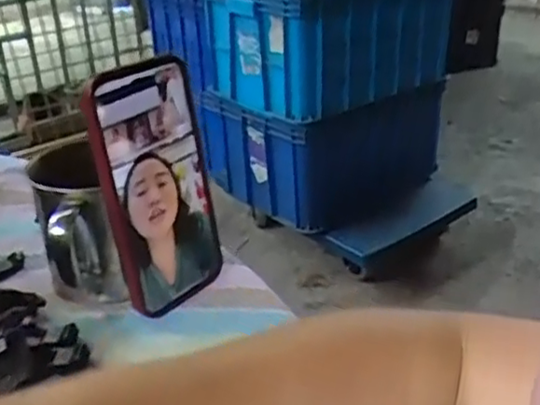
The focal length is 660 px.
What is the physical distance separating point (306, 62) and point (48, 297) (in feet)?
3.948

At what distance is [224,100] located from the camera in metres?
1.952

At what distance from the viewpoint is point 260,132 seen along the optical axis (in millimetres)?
1822

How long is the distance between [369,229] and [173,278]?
178.1 centimetres

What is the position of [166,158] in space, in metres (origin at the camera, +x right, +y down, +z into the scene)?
(-0.066, -0.028, 0.429)

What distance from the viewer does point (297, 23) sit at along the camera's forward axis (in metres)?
1.500

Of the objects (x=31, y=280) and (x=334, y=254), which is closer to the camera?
(x=31, y=280)

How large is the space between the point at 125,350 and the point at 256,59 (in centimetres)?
134.8

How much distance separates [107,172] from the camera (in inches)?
15.73

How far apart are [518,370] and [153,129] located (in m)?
0.255

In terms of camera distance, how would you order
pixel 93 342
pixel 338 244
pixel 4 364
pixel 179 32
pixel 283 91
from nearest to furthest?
pixel 4 364, pixel 93 342, pixel 283 91, pixel 338 244, pixel 179 32

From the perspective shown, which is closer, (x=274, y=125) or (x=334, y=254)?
(x=274, y=125)

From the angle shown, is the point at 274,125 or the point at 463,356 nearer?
the point at 463,356

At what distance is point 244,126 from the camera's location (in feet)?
6.148

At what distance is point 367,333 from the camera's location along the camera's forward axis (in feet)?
1.015

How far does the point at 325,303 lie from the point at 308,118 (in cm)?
56.4

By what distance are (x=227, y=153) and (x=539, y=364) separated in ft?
5.849

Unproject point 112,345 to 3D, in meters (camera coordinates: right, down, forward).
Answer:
(-0.098, 0.089, 0.417)

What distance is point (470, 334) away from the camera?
0.316m

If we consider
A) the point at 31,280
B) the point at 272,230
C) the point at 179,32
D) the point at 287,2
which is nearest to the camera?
the point at 31,280

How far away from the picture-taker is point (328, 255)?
1.957 metres

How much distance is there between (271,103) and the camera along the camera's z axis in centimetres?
171.8

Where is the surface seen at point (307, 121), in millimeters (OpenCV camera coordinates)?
(92, -199, 1626)
